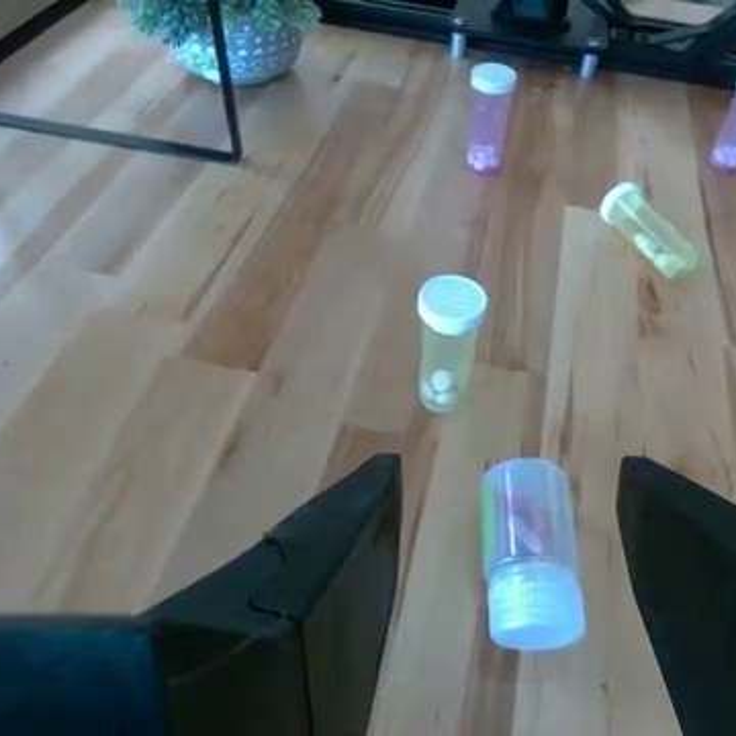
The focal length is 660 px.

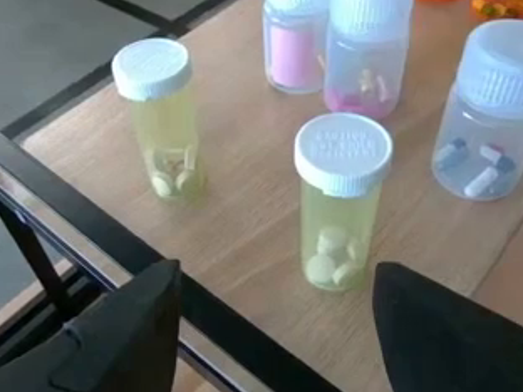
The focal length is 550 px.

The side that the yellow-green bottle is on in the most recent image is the left.
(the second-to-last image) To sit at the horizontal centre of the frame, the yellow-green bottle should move left.
